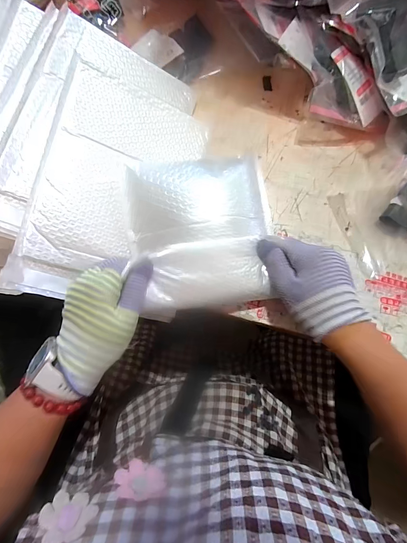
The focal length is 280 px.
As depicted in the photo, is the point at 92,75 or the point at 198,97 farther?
the point at 198,97

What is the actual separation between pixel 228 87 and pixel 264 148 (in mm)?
119

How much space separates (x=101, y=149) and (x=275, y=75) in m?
0.295

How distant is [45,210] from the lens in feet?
1.031

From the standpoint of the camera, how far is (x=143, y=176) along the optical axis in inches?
13.19

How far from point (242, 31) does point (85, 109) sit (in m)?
0.278

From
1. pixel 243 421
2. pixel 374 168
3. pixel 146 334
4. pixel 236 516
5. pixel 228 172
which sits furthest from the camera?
pixel 146 334

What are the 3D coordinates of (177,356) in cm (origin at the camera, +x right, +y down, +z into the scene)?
(-4.9, 15.9, 52.8)

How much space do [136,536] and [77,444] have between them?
0.239m

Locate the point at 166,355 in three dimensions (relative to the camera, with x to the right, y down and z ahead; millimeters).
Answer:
(-69, 156, 527)

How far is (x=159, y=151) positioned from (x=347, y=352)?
1.068ft

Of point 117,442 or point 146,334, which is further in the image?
point 146,334

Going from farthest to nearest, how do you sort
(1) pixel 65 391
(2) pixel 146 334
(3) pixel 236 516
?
(2) pixel 146 334 → (1) pixel 65 391 → (3) pixel 236 516

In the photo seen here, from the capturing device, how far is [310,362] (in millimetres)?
505

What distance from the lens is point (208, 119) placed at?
422 mm

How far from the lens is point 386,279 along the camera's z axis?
36.3cm

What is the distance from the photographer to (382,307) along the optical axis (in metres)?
0.352

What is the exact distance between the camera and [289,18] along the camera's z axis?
38.3 centimetres

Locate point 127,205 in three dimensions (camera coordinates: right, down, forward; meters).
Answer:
(-0.094, -0.082, 0.349)

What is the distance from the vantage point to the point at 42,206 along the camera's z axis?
0.312m

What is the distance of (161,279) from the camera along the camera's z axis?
0.304 m

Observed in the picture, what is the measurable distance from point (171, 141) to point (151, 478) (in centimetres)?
37.9

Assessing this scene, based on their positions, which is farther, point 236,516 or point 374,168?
point 374,168
